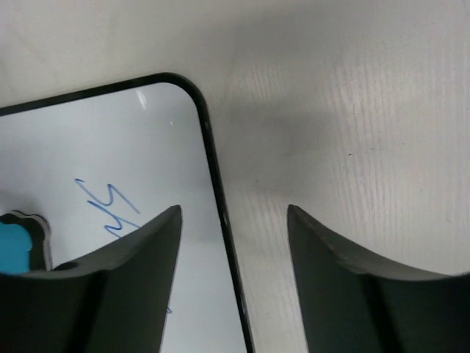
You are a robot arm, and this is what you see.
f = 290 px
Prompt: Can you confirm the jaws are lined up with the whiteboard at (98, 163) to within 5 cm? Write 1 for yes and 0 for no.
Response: 0

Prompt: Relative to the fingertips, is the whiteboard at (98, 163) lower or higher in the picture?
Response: Higher

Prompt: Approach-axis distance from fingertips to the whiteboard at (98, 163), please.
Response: Approximately 0.053 m

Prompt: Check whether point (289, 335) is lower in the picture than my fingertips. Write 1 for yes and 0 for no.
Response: 1

